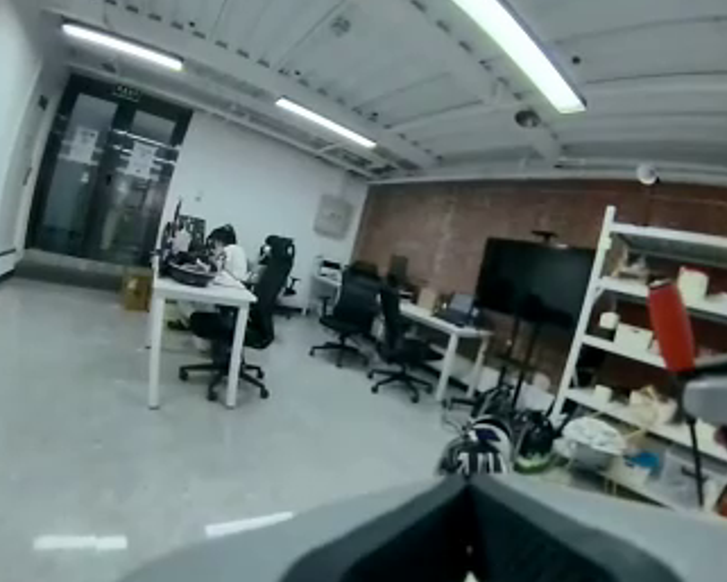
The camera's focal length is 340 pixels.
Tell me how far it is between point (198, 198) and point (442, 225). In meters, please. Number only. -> 3.26
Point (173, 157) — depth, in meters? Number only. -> 4.26
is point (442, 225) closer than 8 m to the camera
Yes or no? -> yes
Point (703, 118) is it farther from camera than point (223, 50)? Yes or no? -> no
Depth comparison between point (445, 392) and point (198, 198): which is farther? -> point (198, 198)
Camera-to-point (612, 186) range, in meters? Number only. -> 2.61
